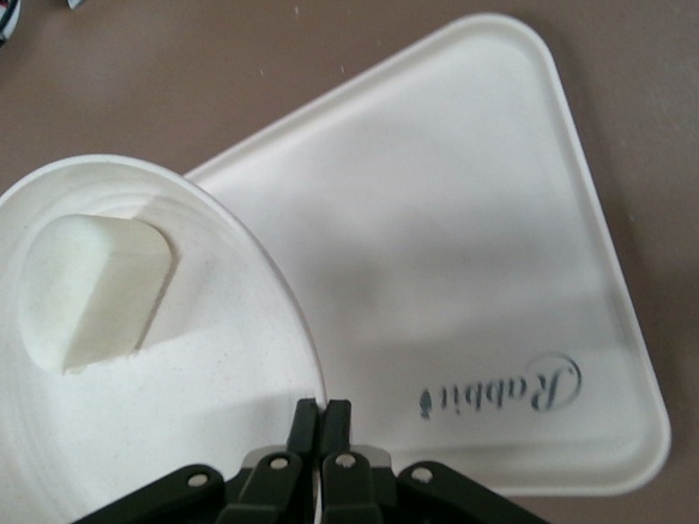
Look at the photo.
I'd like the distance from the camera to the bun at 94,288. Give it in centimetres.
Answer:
17.9 centimetres
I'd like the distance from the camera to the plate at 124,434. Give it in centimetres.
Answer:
22.7 centimetres
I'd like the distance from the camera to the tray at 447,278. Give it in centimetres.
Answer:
23.6 centimetres
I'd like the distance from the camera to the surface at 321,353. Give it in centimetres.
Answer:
28.5 centimetres
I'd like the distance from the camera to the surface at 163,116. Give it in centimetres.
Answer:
32.3 centimetres
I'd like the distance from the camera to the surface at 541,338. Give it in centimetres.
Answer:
21.8 centimetres
